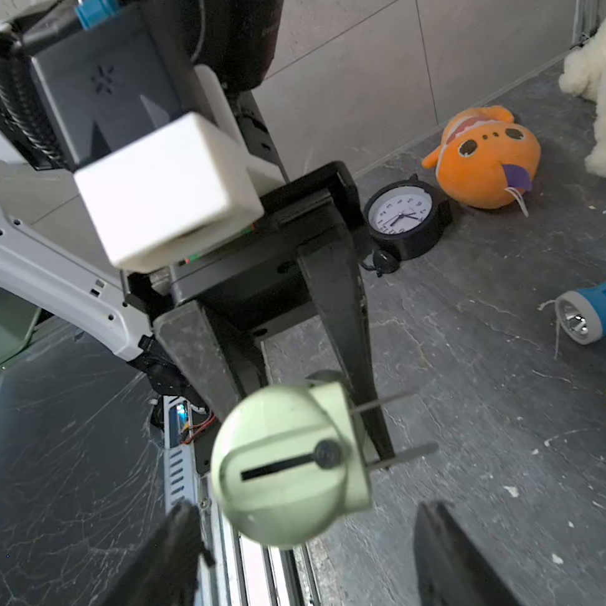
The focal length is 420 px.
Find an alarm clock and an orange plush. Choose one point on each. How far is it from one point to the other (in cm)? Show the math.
Alarm clock: pixel (407, 215), depth ≈ 55.8 cm
Orange plush: pixel (486, 158), depth ≈ 48.4 cm
Gap across the image ≈ 9.1 cm
Depth gap = 55.8 − 48.4 = 7.4 cm
Straight-line distance = √(gap across the image² + depth gap²) = √(9.1² + 7.4²) = 11.7 cm
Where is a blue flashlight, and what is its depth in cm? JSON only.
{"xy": [590, 311], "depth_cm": 37.9}
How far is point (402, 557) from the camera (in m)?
0.366
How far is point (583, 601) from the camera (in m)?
0.306
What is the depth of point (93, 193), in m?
0.086
